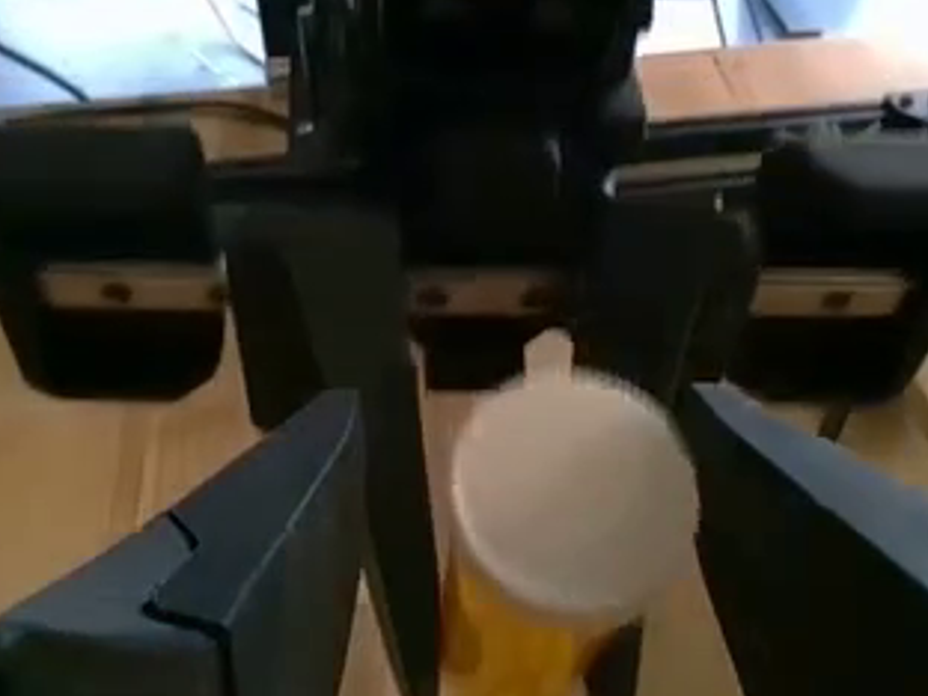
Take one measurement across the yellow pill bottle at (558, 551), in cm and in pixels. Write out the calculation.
Physical size ≈ 2.5 cm
Edge pixels: (452, 544), (690, 560)
Size in pixels = √((690 - 452)² + (560 - 544)²) = 239 px
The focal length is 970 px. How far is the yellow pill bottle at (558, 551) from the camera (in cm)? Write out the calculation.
Distance = focal length · physical size / size in pixels = 970 · 2.5 / 239 = 10.1 cm
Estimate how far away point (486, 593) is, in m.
0.10
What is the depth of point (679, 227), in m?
0.17
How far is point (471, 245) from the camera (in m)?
0.17
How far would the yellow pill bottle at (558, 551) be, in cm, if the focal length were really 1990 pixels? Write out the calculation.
Distance = focal length · physical size / size in pixels = 1990 · 2.5 / 239 = 20.8 cm
